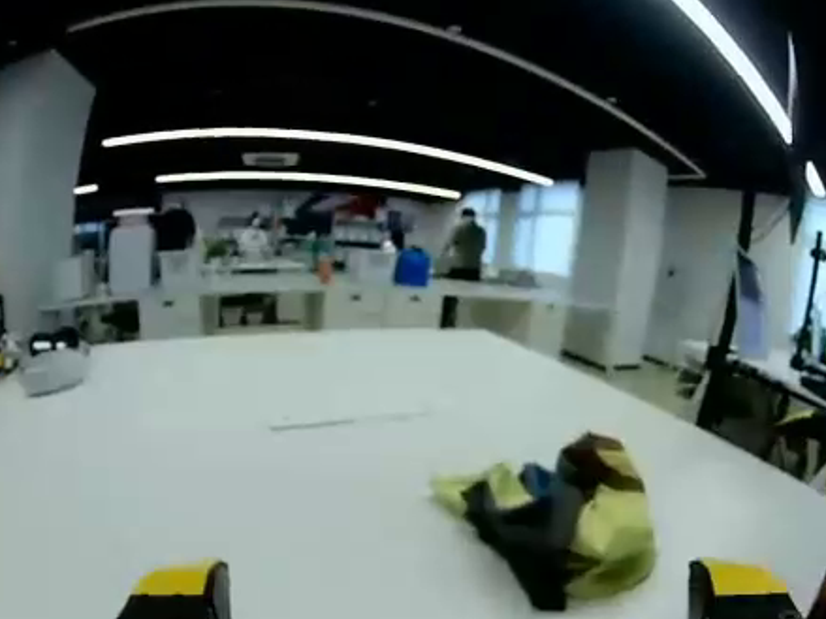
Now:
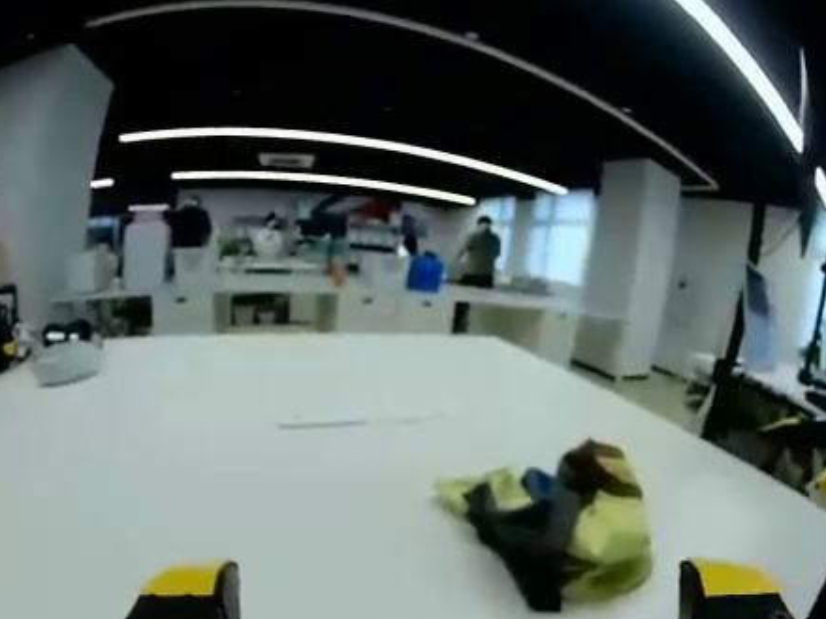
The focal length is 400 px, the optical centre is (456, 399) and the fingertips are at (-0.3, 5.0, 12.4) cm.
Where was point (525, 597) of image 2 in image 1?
[528, 596]
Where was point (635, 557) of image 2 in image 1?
[638, 552]
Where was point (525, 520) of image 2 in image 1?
[526, 518]
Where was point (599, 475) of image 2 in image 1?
[600, 469]
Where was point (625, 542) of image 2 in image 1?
[629, 537]
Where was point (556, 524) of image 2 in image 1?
[558, 521]
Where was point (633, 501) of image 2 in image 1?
[635, 494]
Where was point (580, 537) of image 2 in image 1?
[583, 533]
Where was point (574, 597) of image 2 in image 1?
[578, 594]
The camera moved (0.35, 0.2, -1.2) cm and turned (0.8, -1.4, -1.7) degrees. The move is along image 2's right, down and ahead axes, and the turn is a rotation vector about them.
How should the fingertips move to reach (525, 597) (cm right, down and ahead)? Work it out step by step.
Match in image 1: (528, 596)
Lens distortion: too large to triangulate
Estimated depth ≈ 29.8 cm
Right of the camera ≈ 5.8 cm
Down from the camera ≈ 16.3 cm
Offset = (right, down, depth) - fingertips = (5.8, 16.3, 29.8) - (-0.3, 5.0, 12.4) = (6.1, 11.3, 17.4) cm
Between the fingers? no
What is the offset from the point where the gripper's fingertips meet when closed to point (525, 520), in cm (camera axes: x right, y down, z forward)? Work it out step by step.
Match in image 1: (526, 518)
Lens distortion: small
Without the rotation = (526, 518) rotated by (-0.8, 1.4, 1.7) degrees = (533, 527)
Parallax in x = 533 - 525 = 8 px, too small to triangulate
Estimated depth ≈ 31.6 cm
Right of the camera ≈ 5.7 cm
Down from the camera ≈ 10.0 cm
Offset = (right, down, depth) - fingertips = (5.7, 10.0, 31.6) - (-0.3, 5.0, 12.4) = (6.0, 5.0, 19.2) cm
Between the fingers? no
